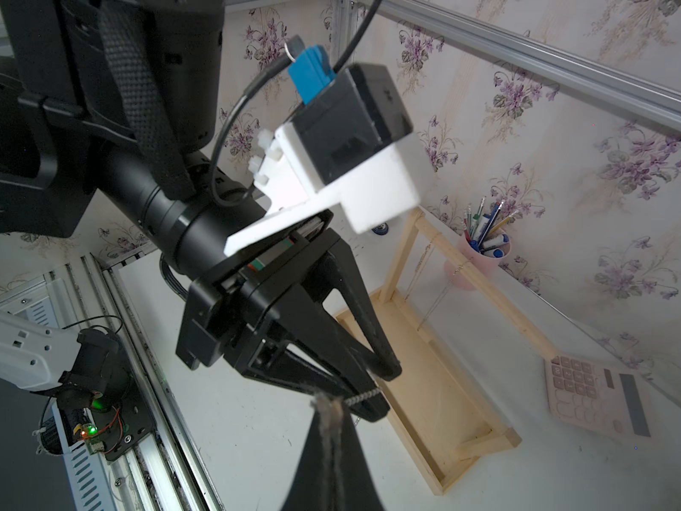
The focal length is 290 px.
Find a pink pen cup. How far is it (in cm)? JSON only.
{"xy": [490, 261], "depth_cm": 56.2}
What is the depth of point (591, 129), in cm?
47.7
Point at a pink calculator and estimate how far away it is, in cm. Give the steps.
Position in the image: (598, 396)
Edges: (592, 430), (608, 366)
Size in pixels = sqrt((608 - 592)**2 + (430 - 366)**2) = 66 px
Actual size ~ 12.1 cm
Distance = focal length * actual size / size in pixels = 290 * 12.1 / 66 = 53.2 cm
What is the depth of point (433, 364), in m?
0.54
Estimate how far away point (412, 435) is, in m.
0.47
